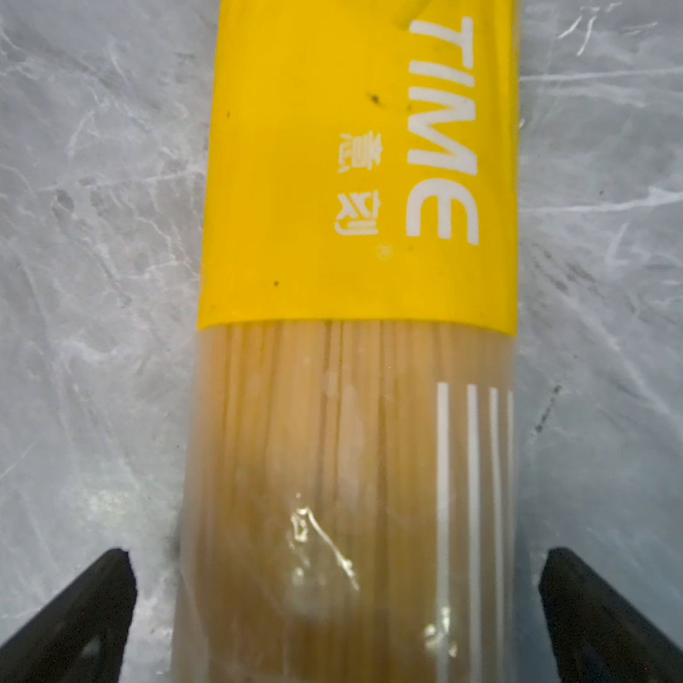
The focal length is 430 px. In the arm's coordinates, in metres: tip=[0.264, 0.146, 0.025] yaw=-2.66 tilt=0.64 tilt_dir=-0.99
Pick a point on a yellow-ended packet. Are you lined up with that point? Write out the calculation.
Yellow-ended packet: pixel (362, 158)
Going straight down, the gripper lands at: (337, 570)
Offset right in the picture: about 0.007 m
Offset up in the picture: about 0.081 m
Picture right, in the arm's axes = (cos(yaw), sin(yaw)) = (cos(-2.66), sin(-2.66)) = (-0.886, -0.463)
Picture up, in the arm's axes = (-sin(yaw), cos(yaw)) = (0.463, -0.886)
Move = offset right * picture right + offset up * picture up = 0.007 * (-0.886, -0.463) + 0.081 * (0.463, -0.886) = (0.031, -0.075) m
Target = tip + move = (0.264, 0.146) + (0.031, -0.075) = (0.295, 0.071) m
Length of the move = sqrt(0.031^2 + (-0.075)^2) = 0.081 m
Lined up (within 0.02 m)? 0.081 >= 0.02, so no
